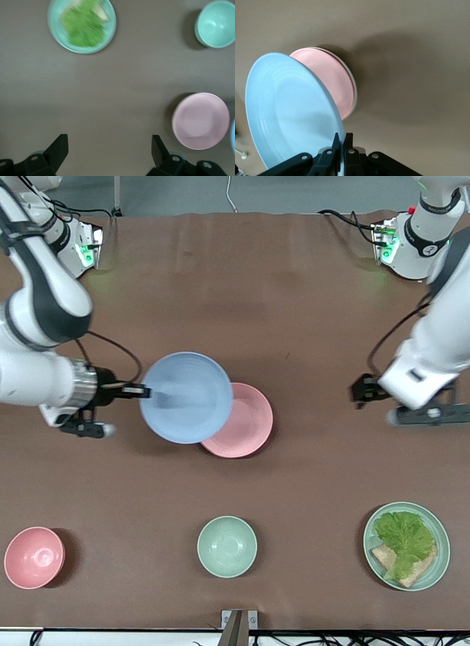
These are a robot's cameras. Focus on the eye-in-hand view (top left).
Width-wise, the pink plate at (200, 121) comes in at 20.9 cm.
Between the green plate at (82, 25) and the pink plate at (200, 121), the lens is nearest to the green plate.
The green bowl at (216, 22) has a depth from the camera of 45.9 cm.
